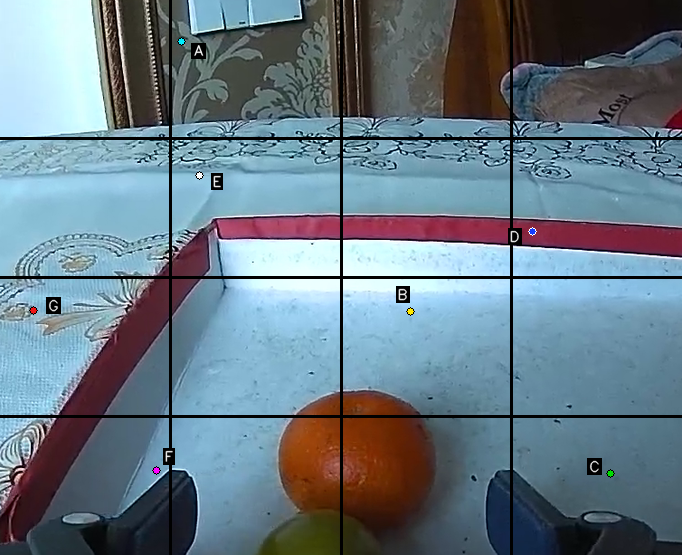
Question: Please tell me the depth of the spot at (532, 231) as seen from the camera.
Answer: 11.4 inches

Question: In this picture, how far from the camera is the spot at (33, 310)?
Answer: 12.3 inches

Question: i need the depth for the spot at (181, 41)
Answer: 33.8 inches

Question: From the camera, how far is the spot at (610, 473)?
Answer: 7.9 inches

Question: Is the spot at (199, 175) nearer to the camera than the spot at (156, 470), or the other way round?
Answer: the spot at (156, 470)

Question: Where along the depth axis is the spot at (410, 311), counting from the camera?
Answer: 11.4 inches

